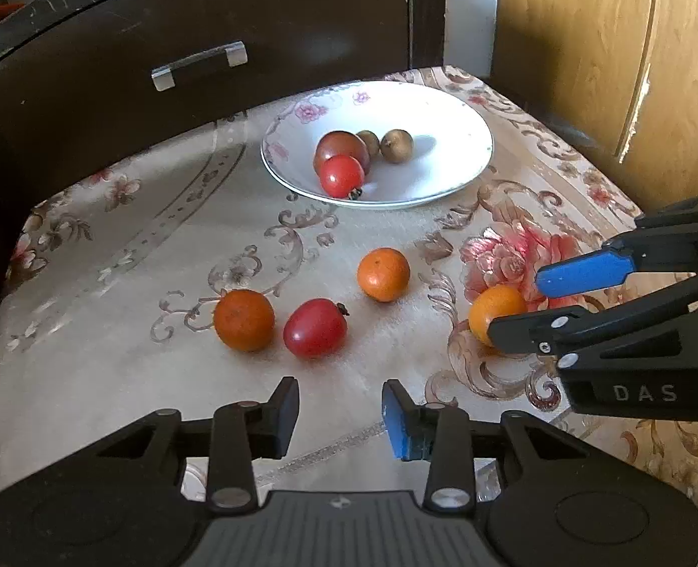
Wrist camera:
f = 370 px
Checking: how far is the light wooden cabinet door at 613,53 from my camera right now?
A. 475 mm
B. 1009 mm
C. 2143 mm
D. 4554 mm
A
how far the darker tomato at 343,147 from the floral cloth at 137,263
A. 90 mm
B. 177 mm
B
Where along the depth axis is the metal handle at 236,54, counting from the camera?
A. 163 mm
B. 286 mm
B
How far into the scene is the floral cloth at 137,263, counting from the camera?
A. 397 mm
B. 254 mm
B
